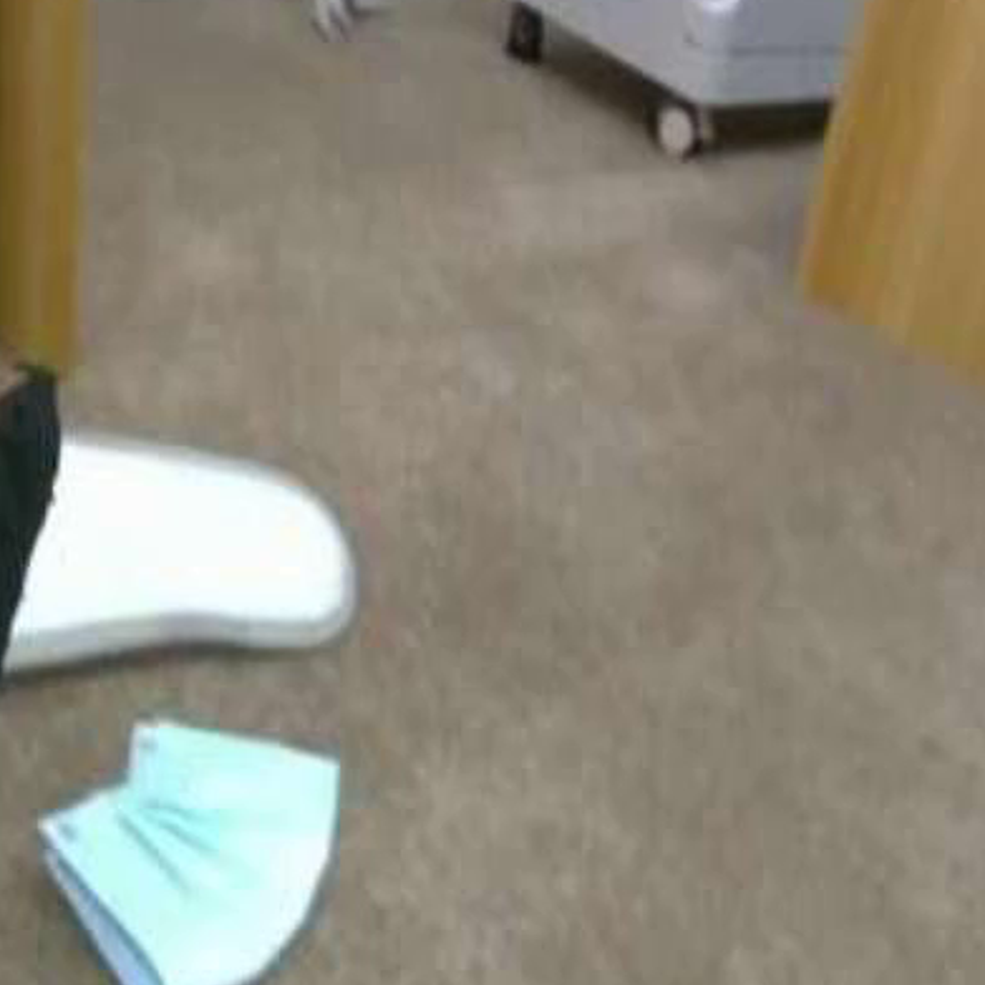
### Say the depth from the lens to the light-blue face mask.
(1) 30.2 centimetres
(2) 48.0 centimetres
2

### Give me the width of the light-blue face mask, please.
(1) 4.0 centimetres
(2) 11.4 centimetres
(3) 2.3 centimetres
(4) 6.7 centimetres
2

